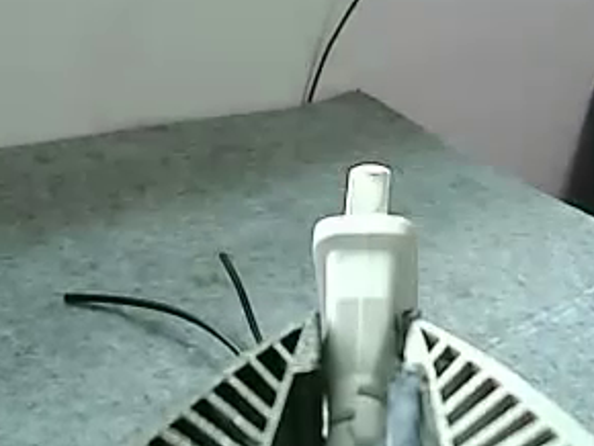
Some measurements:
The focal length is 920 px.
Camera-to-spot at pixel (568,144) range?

about 121.5 centimeters

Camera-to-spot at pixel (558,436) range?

about 9.6 centimeters

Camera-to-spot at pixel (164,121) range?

about 67.8 centimeters

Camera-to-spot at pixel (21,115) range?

about 59.0 centimeters

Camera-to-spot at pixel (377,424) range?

about 12.6 centimeters

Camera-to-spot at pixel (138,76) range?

about 64.1 centimeters

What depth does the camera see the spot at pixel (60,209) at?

about 55.4 centimeters

